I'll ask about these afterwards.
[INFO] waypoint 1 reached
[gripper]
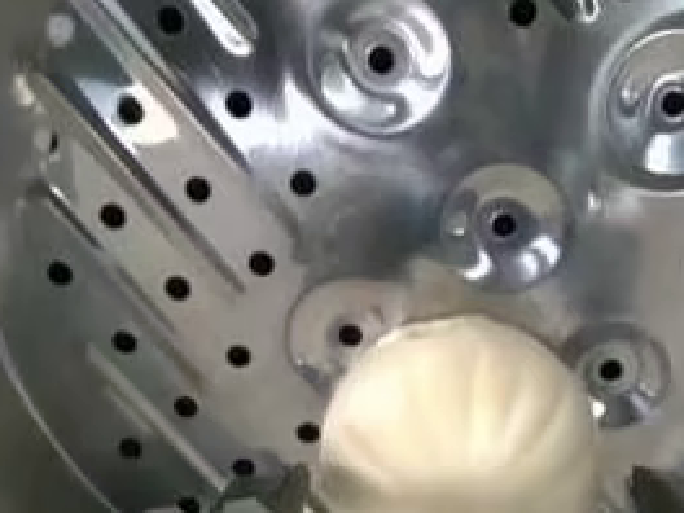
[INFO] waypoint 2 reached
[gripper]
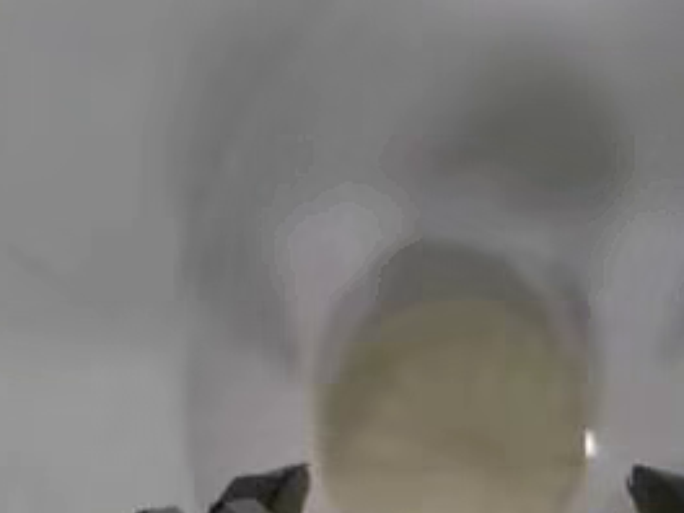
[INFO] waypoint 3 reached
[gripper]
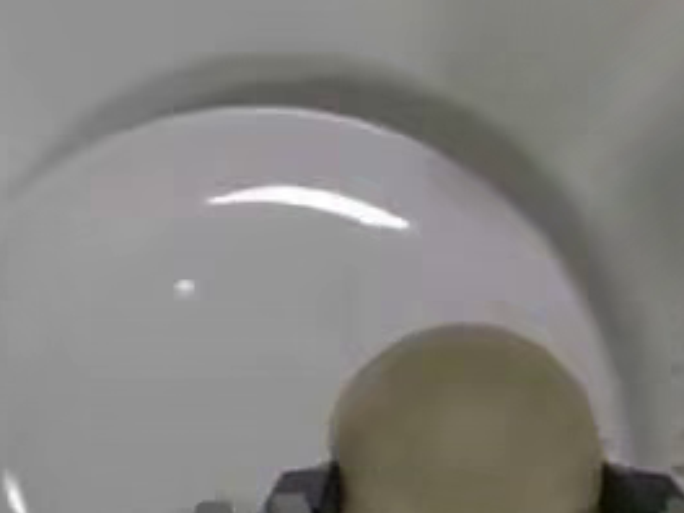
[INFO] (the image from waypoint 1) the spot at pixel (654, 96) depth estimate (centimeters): 20.1
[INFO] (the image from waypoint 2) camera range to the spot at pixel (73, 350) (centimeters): 28.3
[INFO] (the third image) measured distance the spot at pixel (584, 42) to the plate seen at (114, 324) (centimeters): 24.5
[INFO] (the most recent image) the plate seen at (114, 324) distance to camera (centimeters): 39.2
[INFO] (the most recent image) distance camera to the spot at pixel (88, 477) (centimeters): 40.4
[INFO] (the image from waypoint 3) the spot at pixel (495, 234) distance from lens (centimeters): 36.4
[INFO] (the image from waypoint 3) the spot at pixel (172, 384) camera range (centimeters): 39.6
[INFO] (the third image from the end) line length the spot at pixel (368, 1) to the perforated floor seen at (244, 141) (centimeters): 4.7
